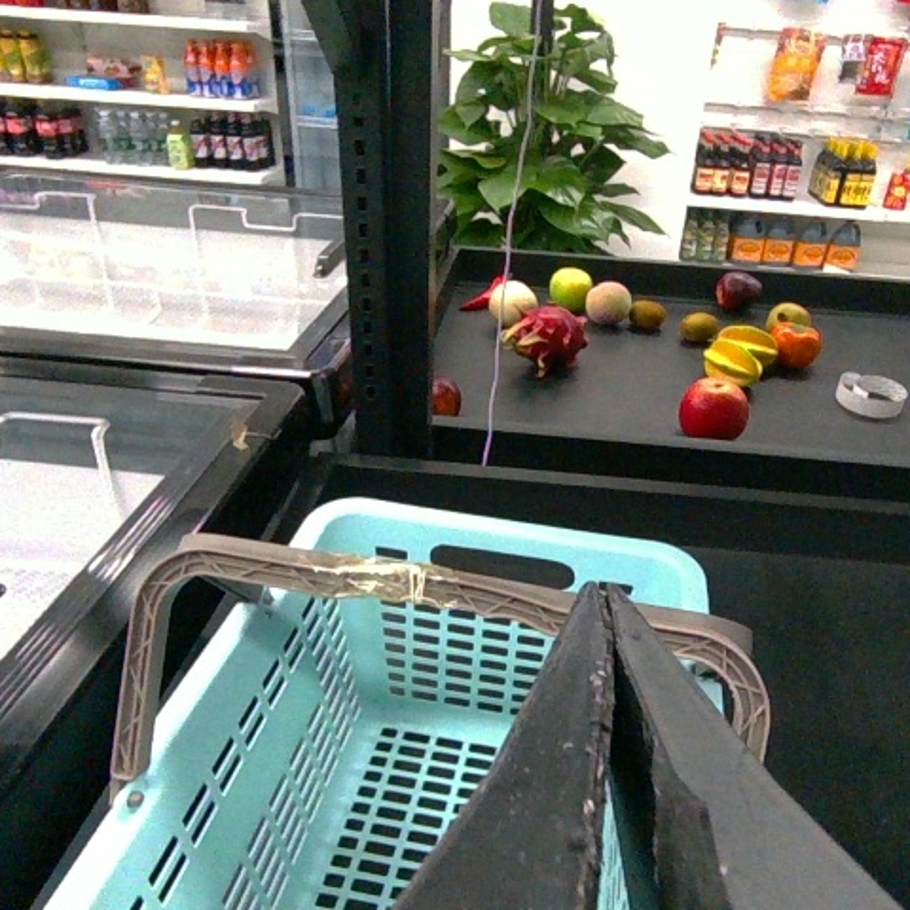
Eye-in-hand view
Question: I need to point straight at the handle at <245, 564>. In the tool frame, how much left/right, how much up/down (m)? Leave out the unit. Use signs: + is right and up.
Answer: -0.132, -0.139

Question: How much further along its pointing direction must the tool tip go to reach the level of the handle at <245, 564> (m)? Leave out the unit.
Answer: 0.190

